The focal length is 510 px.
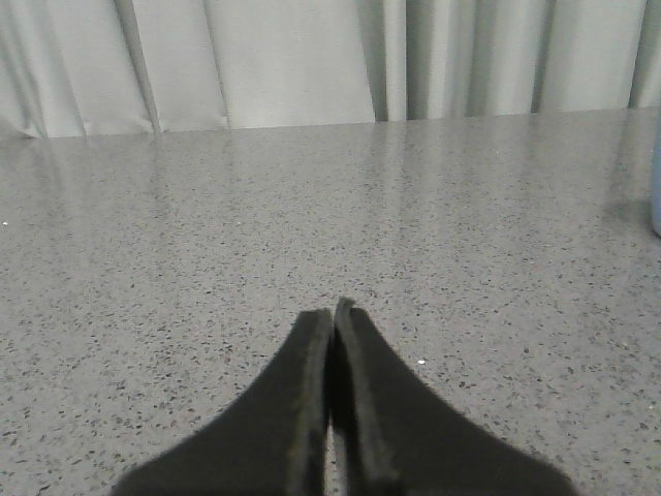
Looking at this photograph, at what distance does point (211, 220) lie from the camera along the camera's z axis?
1.284 ft

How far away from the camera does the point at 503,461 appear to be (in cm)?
6.2

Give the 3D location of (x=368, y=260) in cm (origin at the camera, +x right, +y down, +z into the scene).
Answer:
(2.4, 2.3, 32.4)

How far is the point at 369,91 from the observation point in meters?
0.67

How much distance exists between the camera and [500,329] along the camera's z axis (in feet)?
0.83

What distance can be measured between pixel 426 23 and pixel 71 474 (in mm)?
632

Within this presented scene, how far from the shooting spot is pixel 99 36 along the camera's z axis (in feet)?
1.97

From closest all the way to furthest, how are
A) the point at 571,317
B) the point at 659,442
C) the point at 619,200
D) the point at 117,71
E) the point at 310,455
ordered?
1. the point at 310,455
2. the point at 659,442
3. the point at 571,317
4. the point at 619,200
5. the point at 117,71

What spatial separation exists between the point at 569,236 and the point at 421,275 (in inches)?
4.62

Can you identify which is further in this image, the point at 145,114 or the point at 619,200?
the point at 145,114

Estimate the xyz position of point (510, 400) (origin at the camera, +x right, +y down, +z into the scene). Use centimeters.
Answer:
(7.4, 7.2, 21.0)

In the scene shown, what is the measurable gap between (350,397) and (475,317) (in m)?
0.19

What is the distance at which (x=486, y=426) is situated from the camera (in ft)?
0.65

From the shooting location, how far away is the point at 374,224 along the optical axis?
0.38 metres

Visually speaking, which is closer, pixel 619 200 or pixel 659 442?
pixel 659 442

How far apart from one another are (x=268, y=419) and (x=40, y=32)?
26.52 inches

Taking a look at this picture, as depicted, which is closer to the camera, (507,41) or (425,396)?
(425,396)

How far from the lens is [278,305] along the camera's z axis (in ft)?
0.92

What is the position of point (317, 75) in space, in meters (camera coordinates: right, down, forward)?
(-0.018, -0.190, 0.647)

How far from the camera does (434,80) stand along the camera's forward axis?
26.87 inches

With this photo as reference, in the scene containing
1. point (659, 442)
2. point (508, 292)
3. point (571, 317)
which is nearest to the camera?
point (659, 442)

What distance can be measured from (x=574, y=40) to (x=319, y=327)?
2.346 feet

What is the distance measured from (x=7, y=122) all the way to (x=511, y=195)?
606mm
